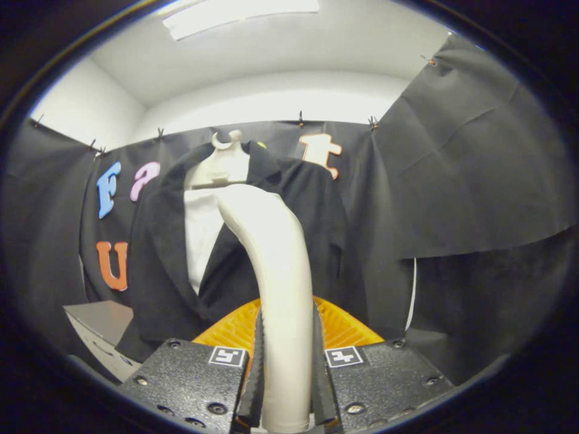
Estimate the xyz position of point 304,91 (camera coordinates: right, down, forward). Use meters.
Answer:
(0.098, -0.955, 1.025)

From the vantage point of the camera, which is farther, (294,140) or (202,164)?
(294,140)

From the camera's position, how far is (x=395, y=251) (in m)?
0.698

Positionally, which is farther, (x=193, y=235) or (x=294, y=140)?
(x=294, y=140)

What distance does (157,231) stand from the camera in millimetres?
254

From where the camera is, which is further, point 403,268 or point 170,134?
point 170,134

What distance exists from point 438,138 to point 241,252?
2.225 ft

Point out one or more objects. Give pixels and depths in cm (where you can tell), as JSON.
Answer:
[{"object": "black jacket", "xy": [160, 265], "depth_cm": 24.9}, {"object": "grey box", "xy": [102, 328]}, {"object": "garment steamer", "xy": [277, 271], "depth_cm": 10.7}, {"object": "white hanger", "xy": [223, 160]}, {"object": "white shirt", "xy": [201, 235], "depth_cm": 28.2}]

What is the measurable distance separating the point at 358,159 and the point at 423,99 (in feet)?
1.641

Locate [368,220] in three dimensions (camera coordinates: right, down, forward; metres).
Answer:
(0.357, 0.016, 0.826)

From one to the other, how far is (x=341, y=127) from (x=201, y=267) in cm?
101.0

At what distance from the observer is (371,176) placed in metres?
0.864

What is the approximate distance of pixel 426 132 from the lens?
0.490 m

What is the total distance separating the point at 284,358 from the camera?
3.00 inches

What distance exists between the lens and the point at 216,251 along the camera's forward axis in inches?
10.12

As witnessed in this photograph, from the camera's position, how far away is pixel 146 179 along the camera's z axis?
78.5 cm

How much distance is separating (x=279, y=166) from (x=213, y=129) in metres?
0.802

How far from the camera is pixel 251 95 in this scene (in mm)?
1048
